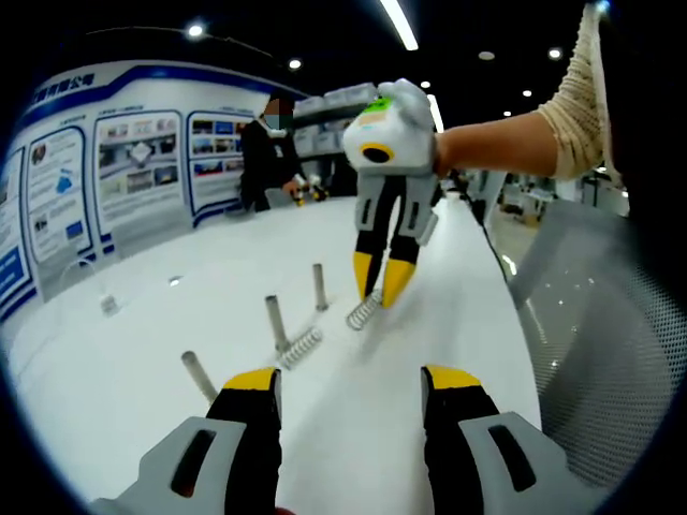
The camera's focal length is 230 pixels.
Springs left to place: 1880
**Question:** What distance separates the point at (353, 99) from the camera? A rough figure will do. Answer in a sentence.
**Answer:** The photo places the point at (353, 99) at a depth of 2.0 m.

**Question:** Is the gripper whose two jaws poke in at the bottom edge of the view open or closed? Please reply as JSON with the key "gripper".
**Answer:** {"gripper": "open"}

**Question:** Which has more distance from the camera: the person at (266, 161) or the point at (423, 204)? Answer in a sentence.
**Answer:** Of the point at (423, 204) and the person at (266, 161), the one with the larger depth is the person at (266, 161).

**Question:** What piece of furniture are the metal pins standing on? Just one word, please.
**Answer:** Table

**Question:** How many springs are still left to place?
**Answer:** There are 1880 springs left to place.

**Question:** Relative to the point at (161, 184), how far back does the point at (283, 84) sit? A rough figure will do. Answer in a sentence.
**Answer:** The offset in depth of the point at (283, 84) relative to the point at (161, 184) is 1.0 m.

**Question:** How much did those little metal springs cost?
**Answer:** I can't tell the price of the springs from a photo.

